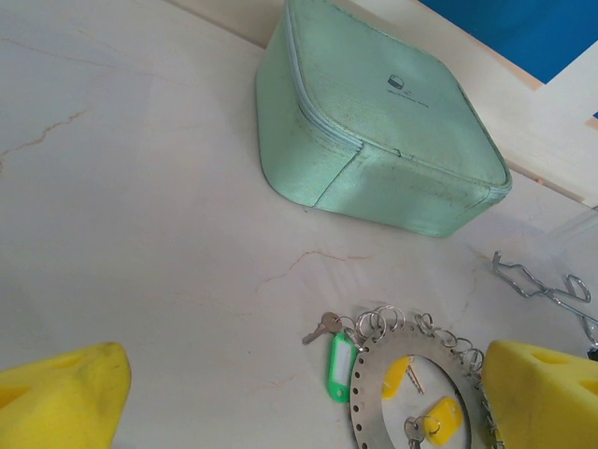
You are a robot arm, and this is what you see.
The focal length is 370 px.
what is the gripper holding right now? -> nothing, it's open and empty
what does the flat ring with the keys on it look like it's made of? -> metal
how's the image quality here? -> it's fairly bright but a bit soft and washed out.
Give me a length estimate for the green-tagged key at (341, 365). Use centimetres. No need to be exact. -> about 5 cm
